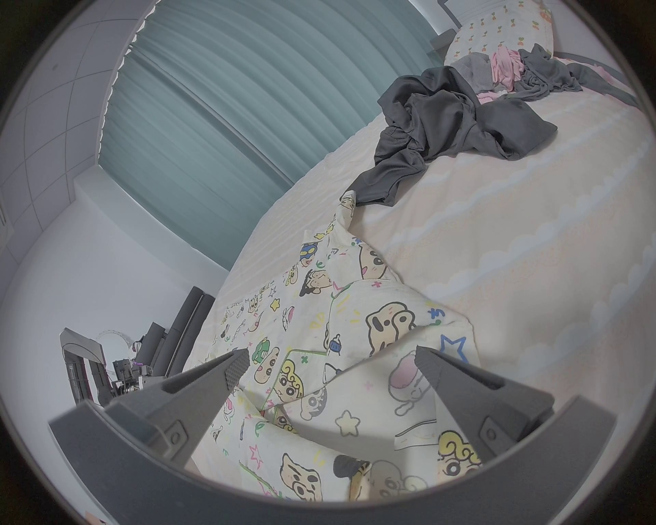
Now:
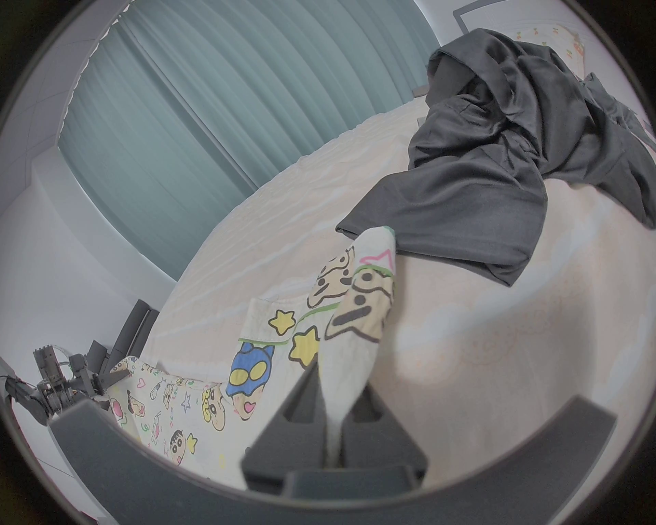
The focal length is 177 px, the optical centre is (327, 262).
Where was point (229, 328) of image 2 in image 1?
[292, 256]
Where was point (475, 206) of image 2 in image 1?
[383, 181]
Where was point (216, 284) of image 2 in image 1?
[277, 246]
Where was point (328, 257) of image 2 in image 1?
[338, 213]
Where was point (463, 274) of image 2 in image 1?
[378, 205]
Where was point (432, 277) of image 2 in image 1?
[368, 209]
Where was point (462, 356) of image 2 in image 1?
[370, 227]
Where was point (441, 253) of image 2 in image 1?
[368, 200]
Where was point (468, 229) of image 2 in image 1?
[377, 189]
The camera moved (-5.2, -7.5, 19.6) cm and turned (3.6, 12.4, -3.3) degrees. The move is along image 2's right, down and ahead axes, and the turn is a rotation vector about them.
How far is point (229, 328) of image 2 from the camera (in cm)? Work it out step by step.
Match in image 1: (292, 256)
Lens distortion: too large to triangulate
Depth by eye ≈ 18.6 cm
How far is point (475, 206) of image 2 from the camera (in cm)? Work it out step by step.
Match in image 1: (383, 181)
Lens distortion: too large to triangulate
Depth by eye ≈ 8.5 cm
